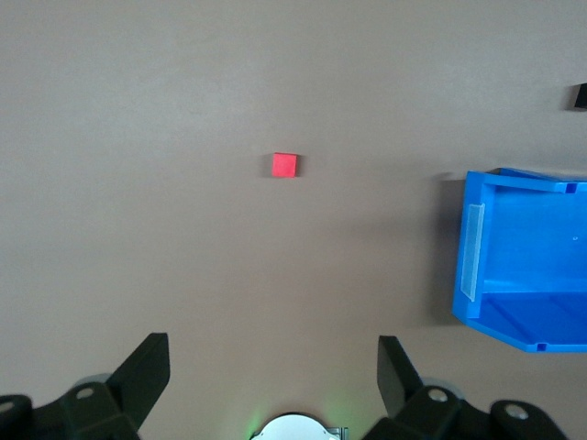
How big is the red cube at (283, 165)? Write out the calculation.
Actual size ~ 3.7 cm
Edge pixels: (283, 177), (285, 153)
Apparent size = sqrt((285 - 283)**2 + (177 - 153)**2) = 24 px
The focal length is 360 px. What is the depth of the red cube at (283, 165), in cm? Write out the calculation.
Distance from the camera = focal length * actual size / apparent size = 360 * 3.7 / 24 = 55.5 cm
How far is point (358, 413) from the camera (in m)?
0.696
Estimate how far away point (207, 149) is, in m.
0.578
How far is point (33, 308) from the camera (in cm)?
65.9
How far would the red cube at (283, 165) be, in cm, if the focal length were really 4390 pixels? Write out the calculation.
Distance from the camera = focal length * actual size / apparent size = 4390 * 3.7 / 24 = 676.8 cm
